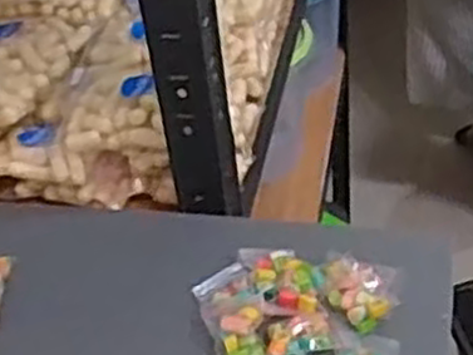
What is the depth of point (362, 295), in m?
0.569
